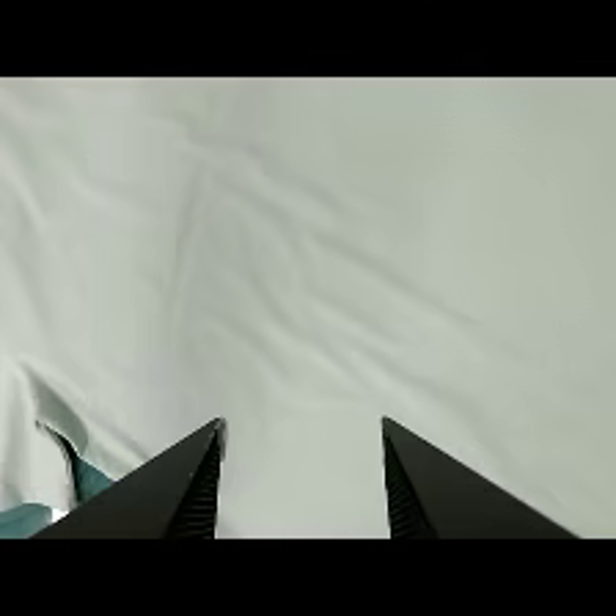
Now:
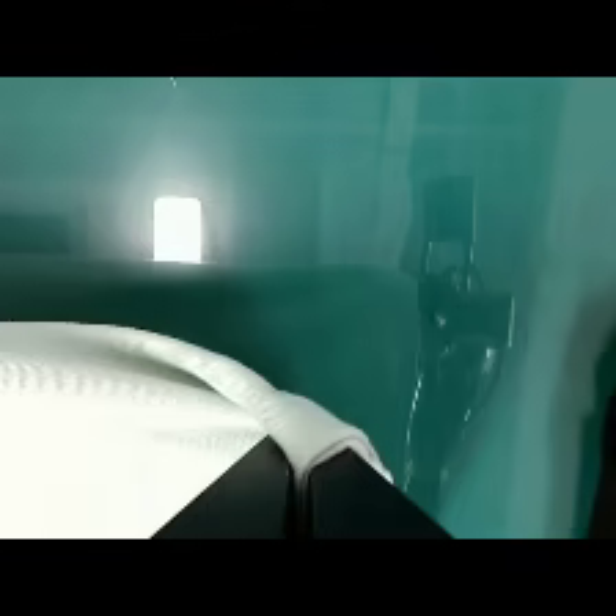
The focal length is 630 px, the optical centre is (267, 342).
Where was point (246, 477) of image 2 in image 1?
on the gripper
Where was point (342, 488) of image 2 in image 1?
on the gripper
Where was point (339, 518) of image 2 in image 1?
on the gripper
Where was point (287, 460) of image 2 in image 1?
on the gripper
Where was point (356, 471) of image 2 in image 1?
on the gripper
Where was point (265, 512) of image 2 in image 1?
on the gripper
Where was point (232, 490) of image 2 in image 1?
on the gripper
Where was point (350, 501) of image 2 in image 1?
on the gripper
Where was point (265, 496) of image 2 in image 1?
on the gripper
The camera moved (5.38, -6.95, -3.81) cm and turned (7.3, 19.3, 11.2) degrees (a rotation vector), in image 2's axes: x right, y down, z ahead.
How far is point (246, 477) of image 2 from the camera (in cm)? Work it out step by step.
Match in image 1: it moves with the camera, so can't triangulate
Depth ≈ 12.8 cm
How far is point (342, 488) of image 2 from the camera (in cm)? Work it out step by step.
Match in image 1: it moves with the camera, so can't triangulate
Depth ≈ 12.3 cm
